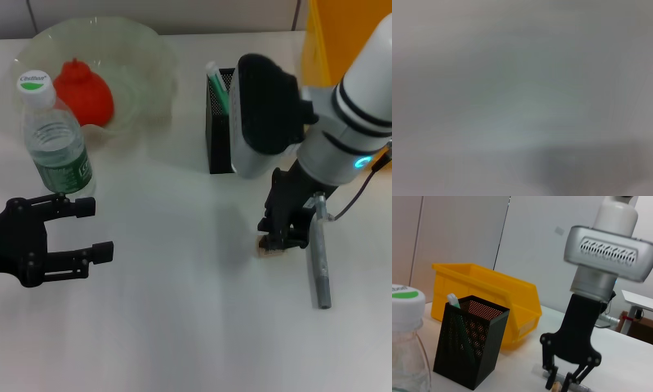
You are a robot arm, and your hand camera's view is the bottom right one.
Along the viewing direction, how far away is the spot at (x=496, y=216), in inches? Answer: 33.5 in
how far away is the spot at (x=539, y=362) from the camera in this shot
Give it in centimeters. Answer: 47.6 cm
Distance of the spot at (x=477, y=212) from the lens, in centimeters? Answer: 73.1 cm
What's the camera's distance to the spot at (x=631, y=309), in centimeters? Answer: 205.1 cm
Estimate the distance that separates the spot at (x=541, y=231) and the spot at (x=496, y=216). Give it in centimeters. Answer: 16.6 cm
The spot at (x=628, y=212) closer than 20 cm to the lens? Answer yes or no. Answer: No
